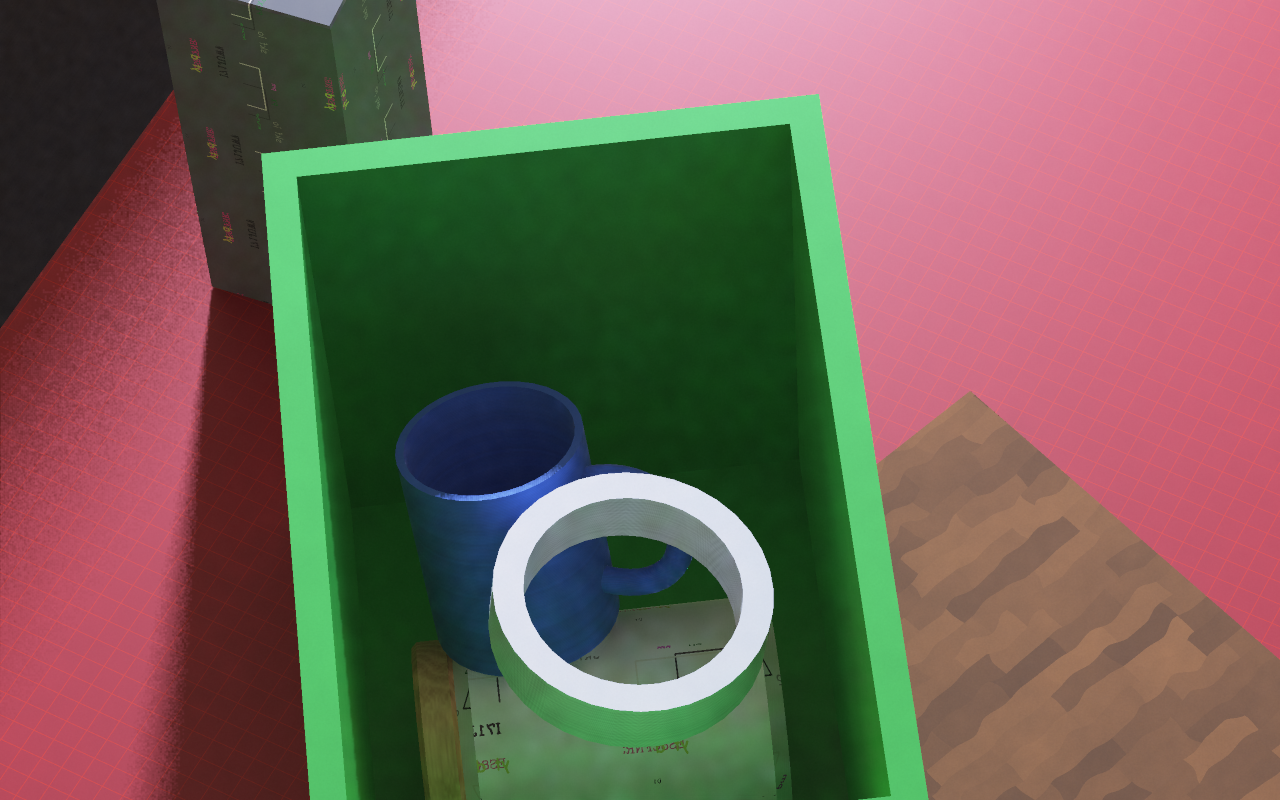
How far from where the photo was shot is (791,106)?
5.880ft

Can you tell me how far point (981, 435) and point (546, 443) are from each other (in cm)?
22.8

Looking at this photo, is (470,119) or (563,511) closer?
(563,511)

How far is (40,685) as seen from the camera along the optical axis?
192.8cm

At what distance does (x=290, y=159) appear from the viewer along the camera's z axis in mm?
1788

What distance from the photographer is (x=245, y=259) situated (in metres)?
2.002

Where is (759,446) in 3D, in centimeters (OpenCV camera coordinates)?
(4.7, 1.8, 195.7)

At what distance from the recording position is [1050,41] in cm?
208.2

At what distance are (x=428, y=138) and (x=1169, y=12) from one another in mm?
424

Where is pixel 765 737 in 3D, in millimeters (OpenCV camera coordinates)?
(45, 121, 1808)

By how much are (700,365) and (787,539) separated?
8.5cm

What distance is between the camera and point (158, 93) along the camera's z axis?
2.516 m

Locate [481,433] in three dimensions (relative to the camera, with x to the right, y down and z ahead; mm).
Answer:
(-57, 12, 1822)

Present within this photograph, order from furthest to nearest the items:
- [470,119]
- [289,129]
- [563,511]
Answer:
[470,119], [289,129], [563,511]

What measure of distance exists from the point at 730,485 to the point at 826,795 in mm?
144

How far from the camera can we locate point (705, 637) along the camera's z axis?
5.976 feet

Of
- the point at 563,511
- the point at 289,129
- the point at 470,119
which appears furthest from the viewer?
the point at 470,119

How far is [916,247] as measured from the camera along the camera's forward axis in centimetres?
202.6

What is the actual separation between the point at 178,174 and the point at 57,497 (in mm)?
162

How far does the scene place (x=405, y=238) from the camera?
5.974 ft

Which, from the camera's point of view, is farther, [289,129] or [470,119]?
[470,119]

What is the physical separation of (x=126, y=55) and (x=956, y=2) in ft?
1.745
